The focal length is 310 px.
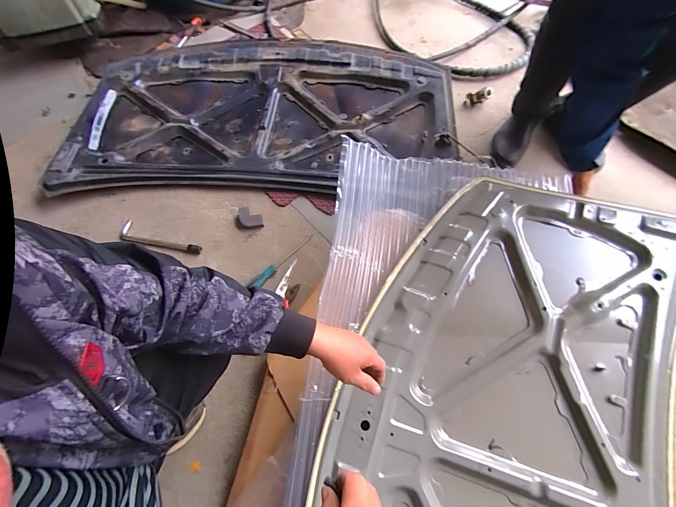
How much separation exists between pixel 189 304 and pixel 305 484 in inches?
17.13

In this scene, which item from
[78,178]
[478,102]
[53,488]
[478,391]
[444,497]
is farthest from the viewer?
[478,102]

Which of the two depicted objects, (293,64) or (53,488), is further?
(293,64)

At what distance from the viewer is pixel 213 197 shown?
103.8 cm

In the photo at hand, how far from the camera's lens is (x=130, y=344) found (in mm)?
350

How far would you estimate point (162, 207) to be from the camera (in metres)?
1.028

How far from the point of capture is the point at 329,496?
12.74 inches

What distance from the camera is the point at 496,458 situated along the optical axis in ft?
2.092

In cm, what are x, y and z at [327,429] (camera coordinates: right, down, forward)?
(-2.1, 36.0, 63.0)

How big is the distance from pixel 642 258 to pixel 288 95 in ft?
3.925

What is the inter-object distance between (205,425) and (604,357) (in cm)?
93.5

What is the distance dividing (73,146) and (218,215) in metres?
0.548

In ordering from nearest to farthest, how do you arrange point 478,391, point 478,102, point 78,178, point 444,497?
point 444,497, point 478,391, point 78,178, point 478,102

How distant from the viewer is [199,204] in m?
1.031

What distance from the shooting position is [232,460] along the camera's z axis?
71.3 cm

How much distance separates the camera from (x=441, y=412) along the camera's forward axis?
66.8 cm

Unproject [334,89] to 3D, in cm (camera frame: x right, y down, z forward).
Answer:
(-1.5, -63.2, 118.4)

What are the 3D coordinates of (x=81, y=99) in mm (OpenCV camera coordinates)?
(-1015, -609, 1216)

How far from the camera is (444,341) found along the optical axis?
2.355 feet

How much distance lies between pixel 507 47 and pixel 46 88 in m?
1.859

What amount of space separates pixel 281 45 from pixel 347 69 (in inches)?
11.76

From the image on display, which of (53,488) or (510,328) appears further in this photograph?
(510,328)
